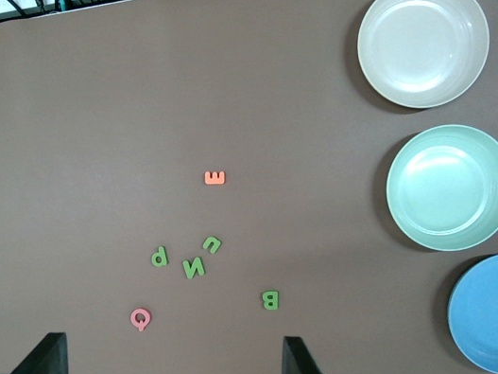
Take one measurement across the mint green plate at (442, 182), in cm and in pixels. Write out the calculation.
Physical size ≈ 19.6 cm
Edge pixels: (442, 126), (442, 250)
Apparent size = 250 - 126 = 124 px
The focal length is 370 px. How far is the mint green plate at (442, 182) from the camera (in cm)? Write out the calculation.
Distance = focal length * physical size / apparent size = 370 * 19.6 / 124 = 58.5 cm
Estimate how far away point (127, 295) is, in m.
0.630
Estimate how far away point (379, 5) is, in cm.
57.2
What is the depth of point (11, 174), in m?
0.629
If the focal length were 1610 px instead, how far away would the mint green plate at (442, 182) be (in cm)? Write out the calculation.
Distance = focal length * physical size / apparent size = 1610 * 19.6 / 124 = 254.5 cm
